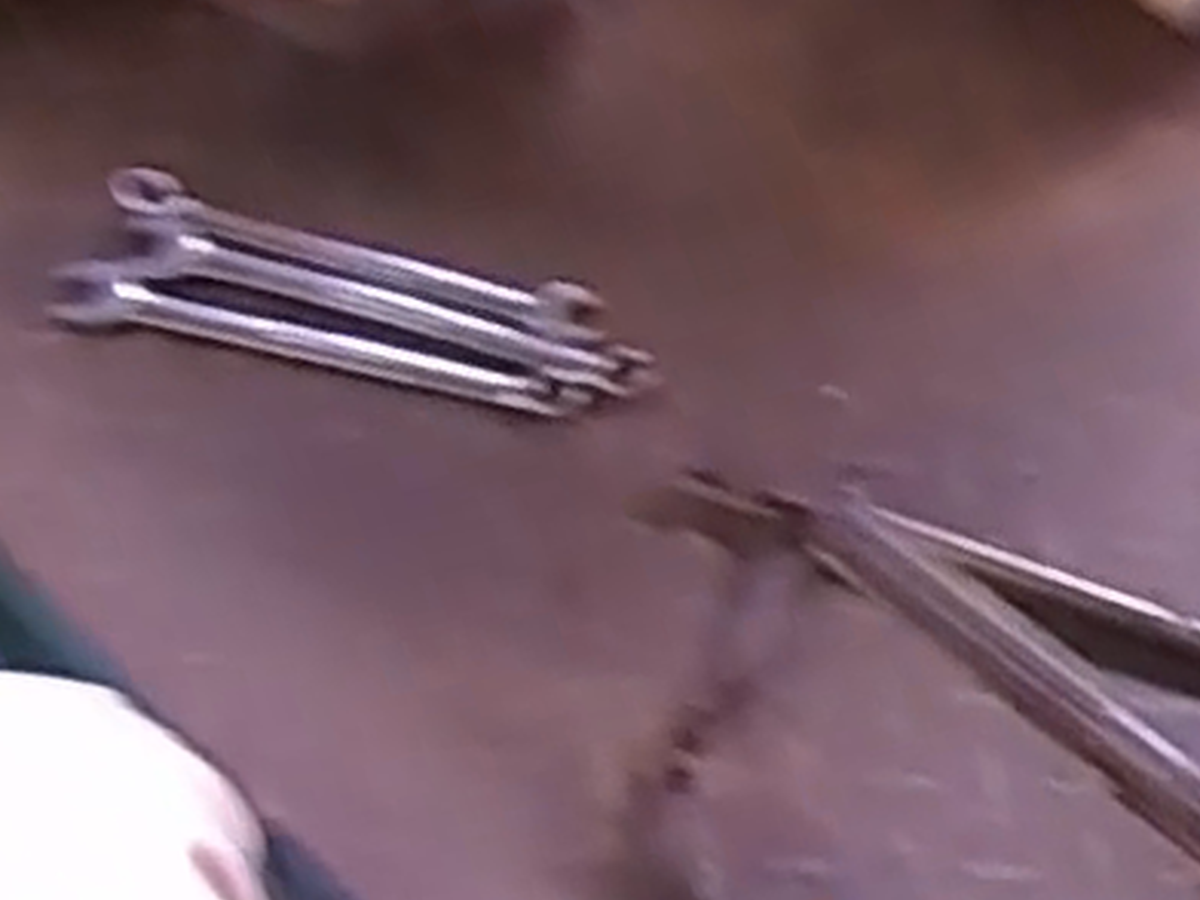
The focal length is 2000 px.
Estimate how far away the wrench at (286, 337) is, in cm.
62.9
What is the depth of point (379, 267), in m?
0.638
